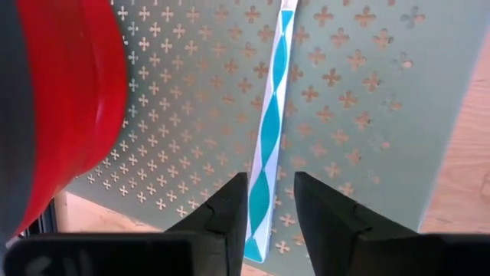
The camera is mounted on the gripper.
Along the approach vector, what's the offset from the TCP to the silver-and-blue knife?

1.6 cm

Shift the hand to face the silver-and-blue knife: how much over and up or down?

right 0.2 cm, up 2.6 cm

